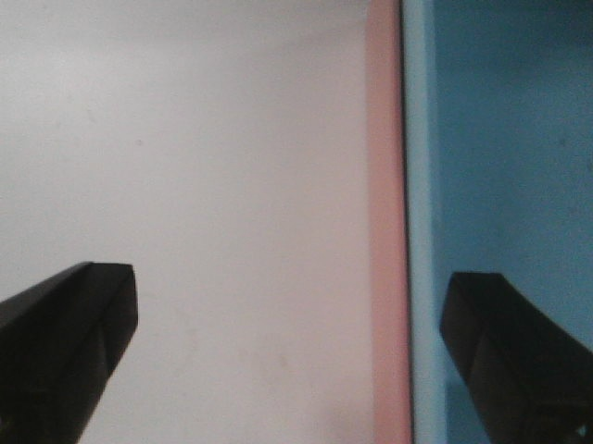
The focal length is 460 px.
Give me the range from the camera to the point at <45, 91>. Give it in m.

roughly 0.278 m

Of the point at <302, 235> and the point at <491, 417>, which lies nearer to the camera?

the point at <491, 417>

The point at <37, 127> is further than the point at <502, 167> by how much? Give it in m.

roughly 0.039 m

